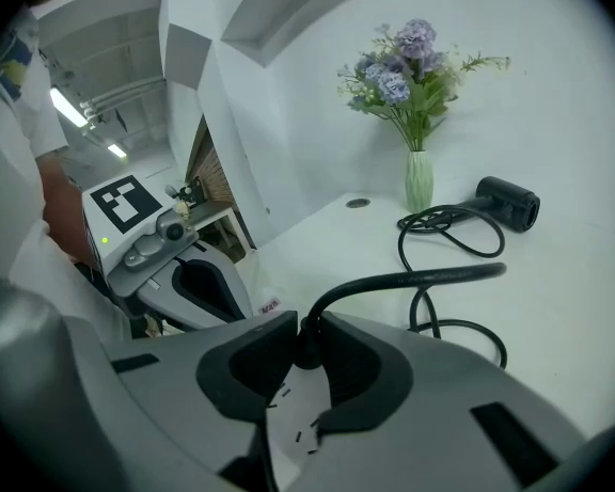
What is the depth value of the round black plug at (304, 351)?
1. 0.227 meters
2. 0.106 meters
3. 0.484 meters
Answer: 2
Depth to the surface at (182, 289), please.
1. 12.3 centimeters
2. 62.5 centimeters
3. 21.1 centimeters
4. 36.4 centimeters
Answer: 1
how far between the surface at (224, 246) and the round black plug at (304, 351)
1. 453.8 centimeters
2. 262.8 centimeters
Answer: 2
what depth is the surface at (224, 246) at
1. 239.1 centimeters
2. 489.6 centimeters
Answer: 1
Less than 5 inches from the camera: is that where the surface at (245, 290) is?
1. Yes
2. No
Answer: 2
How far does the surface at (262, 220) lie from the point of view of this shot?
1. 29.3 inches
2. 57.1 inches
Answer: 1
